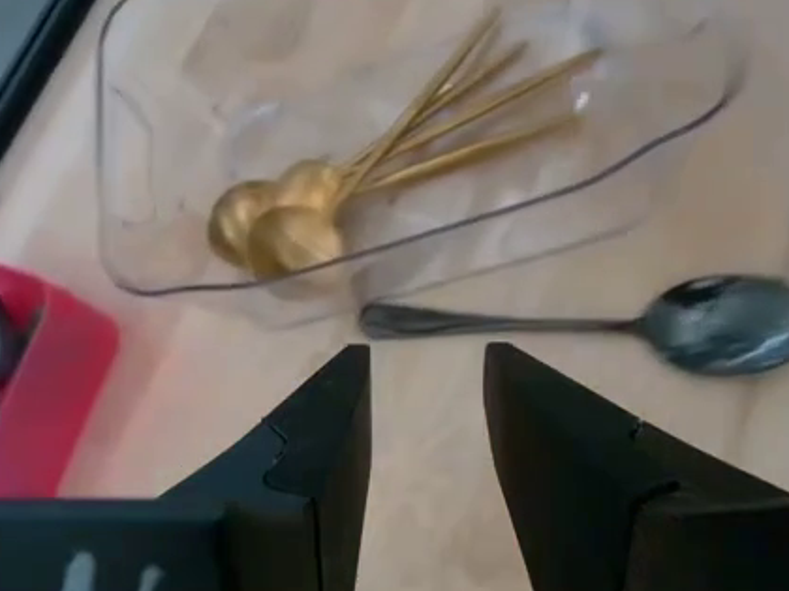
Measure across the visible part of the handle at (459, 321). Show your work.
Physical size ≈ 13.6 cm
Endpoints: (359, 321), (635, 321)
Size in the image = 635 − 359 = 276 px
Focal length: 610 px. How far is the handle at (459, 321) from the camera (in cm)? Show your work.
Depth = focal length × physical size / size in the image = 610 × 13.6 / 276 = 30.1 cm
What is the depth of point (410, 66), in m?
0.368
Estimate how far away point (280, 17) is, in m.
0.411
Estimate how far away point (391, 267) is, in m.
0.329
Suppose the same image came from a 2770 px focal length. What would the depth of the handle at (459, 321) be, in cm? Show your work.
Depth = focal length × physical size / size in the image = 2770 × 13.6 / 276 = 136.5 cm
